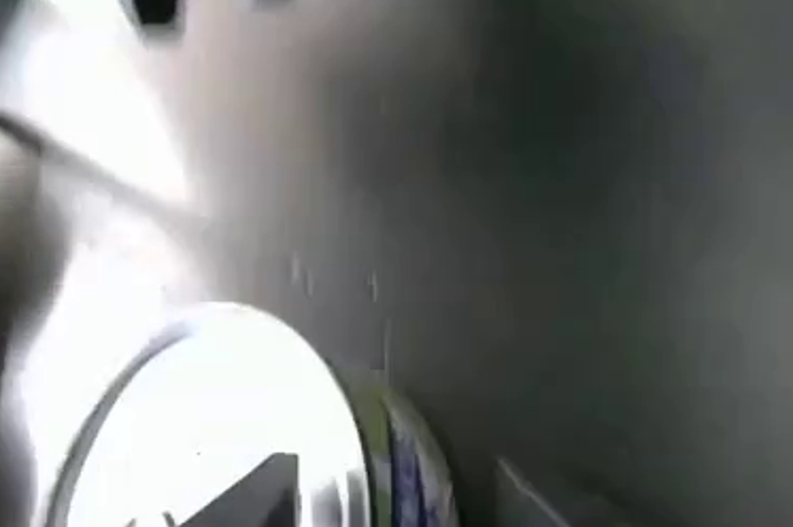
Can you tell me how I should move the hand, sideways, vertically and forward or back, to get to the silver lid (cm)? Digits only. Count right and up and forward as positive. -3.0, +0.7, +2.0
